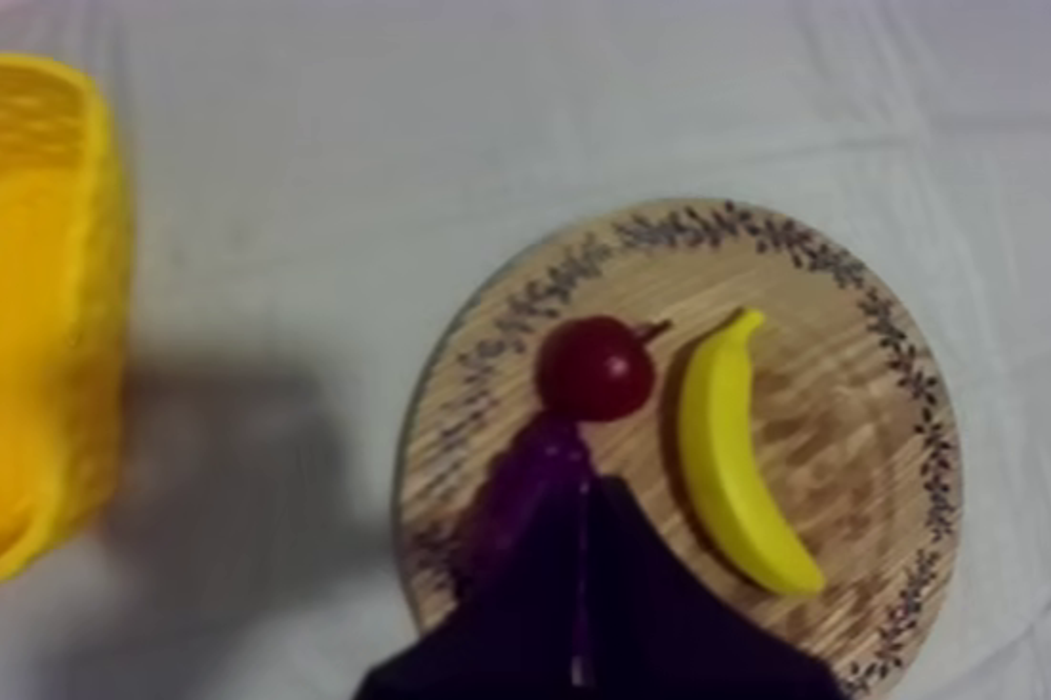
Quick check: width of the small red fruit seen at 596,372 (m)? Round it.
Roughly 0.06 metres.
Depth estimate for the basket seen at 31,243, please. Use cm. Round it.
Roughly 31 centimetres.
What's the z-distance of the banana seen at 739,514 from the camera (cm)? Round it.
Depth: 35 centimetres.
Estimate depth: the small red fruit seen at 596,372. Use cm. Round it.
It's about 34 centimetres away.
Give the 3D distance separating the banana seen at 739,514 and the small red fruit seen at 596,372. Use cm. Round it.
About 10 centimetres.
